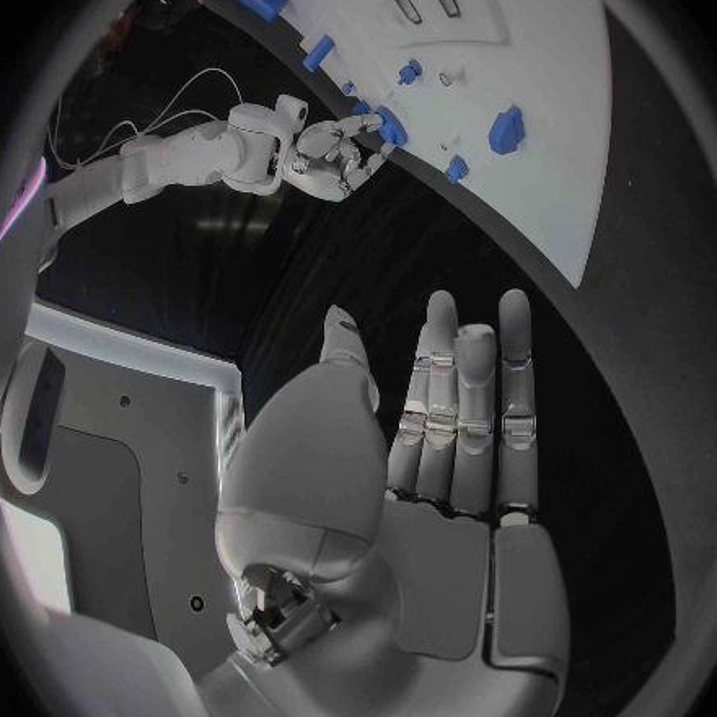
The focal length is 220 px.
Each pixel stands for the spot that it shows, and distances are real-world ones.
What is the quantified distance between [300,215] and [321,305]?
1.799ft

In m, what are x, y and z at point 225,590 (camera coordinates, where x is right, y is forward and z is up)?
(-0.936, 1.019, -1.246)

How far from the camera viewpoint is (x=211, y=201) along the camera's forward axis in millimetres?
977

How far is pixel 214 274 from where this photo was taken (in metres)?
1.290

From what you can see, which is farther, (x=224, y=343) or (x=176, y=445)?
(x=224, y=343)

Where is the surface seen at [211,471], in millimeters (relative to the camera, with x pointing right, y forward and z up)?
(-1099, 1346, -650)

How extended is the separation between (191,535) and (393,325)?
167.1 cm

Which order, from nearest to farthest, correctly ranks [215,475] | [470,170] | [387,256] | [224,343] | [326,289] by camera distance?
[470,170]
[387,256]
[326,289]
[215,475]
[224,343]

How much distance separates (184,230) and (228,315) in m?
0.642

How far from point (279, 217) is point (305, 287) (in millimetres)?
408

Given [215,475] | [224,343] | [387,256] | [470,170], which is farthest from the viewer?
[224,343]

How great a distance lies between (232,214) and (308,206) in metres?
0.454

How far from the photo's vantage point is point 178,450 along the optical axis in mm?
1259

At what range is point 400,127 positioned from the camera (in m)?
0.245

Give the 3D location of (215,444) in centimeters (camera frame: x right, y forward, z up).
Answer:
(-110.5, 145.8, -51.0)

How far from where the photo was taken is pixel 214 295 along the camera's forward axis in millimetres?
1395

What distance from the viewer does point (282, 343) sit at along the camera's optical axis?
1.299 m

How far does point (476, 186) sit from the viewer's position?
0.674 feet

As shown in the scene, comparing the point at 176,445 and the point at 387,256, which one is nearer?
the point at 387,256

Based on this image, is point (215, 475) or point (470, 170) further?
point (215, 475)

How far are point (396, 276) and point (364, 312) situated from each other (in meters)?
0.170

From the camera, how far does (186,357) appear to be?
1.606m

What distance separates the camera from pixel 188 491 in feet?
3.880
